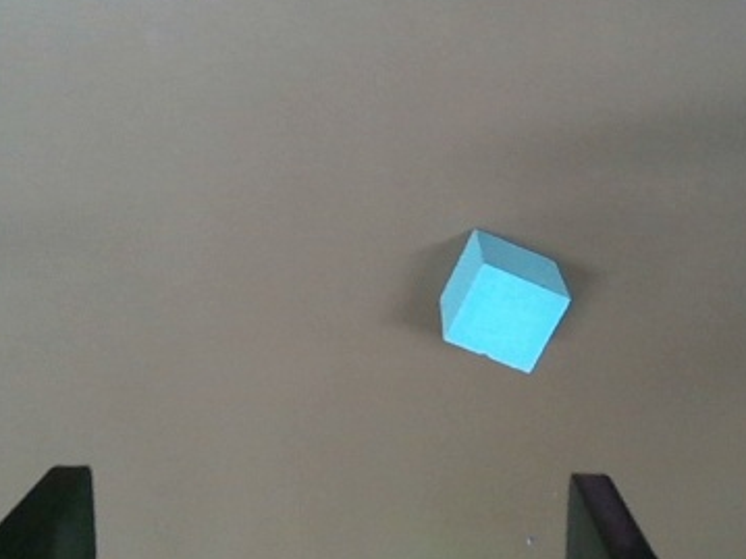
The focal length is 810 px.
the light blue matte foam cube located at 503,300 L/R of the jaws = right
the light blue matte foam cube located at 503,300 ahead of fingertips along the approach axis = 33.7 cm
